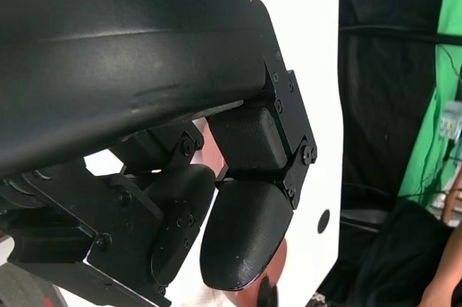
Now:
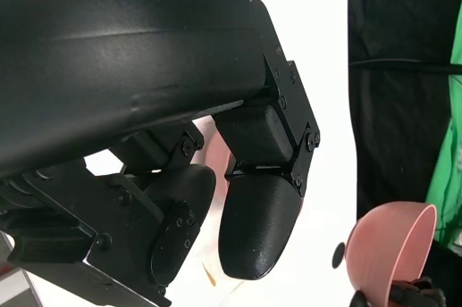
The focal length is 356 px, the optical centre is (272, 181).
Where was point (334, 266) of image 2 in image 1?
[319, 231]
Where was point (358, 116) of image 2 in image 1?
[345, 82]
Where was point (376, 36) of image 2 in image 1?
[365, 1]
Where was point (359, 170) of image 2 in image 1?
[344, 136]
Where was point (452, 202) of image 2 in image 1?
[432, 167]
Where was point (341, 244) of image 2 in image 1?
[327, 211]
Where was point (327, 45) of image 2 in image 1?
[317, 17]
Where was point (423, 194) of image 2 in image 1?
[405, 161]
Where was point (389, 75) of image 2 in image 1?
[376, 42]
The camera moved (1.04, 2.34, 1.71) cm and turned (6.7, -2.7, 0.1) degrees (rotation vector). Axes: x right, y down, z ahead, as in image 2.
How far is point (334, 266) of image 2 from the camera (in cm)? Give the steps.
In image 1: (319, 231)
Lens distortion: small
With the camera's turn undone = (319, 231) rotated by (-6.7, 2.7, -0.1) degrees = (338, 275)
Disparity in y = 275 - 266 = 9 px, too small to triangulate
Depth ~ 74.1 cm
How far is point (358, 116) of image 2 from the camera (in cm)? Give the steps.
In image 1: (345, 82)
Lens distortion: small
With the camera's turn undone = (345, 82) rotated by (-6.7, 2.7, -0.1) degrees = (360, 125)
Disparity in y = 125 - 116 = 9 px, too small to triangulate
Depth ~ 101.0 cm
